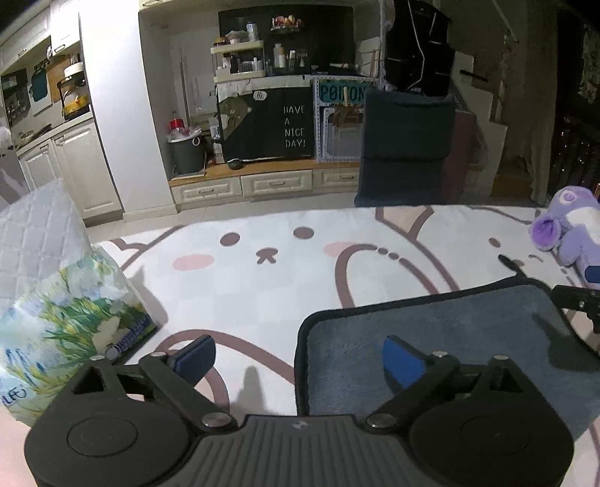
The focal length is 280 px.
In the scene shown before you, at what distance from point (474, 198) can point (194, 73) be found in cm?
243.9

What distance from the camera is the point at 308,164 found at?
5.842ft

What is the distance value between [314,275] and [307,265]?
16 millimetres

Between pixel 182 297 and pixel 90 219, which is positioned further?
pixel 90 219

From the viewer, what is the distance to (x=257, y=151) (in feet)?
5.740

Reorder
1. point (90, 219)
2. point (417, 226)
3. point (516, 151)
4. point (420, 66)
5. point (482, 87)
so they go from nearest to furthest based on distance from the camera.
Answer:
1. point (417, 226)
2. point (420, 66)
3. point (482, 87)
4. point (90, 219)
5. point (516, 151)

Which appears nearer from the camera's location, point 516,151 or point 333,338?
point 333,338

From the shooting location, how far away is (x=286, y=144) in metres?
1.731

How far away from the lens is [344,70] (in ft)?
5.186

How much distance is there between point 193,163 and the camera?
172.0cm

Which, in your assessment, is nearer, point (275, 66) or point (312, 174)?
point (275, 66)

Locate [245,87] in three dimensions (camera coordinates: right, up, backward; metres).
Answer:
(-0.330, 1.159, -1.444)

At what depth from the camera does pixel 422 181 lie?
1.001 meters

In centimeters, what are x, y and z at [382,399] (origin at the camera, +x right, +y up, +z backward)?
(5.7, -8.5, -17.1)

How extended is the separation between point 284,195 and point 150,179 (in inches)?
37.75

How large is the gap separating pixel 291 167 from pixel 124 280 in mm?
1731

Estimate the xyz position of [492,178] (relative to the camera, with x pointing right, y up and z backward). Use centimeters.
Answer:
(167.7, 82.5, -190.7)

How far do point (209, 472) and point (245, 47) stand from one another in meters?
1.887

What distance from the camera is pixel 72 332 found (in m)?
0.153

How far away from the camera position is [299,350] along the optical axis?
203 millimetres

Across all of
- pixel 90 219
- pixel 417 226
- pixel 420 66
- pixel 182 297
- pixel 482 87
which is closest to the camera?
pixel 182 297

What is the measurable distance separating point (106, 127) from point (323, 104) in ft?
4.704

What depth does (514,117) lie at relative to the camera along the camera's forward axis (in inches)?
69.90
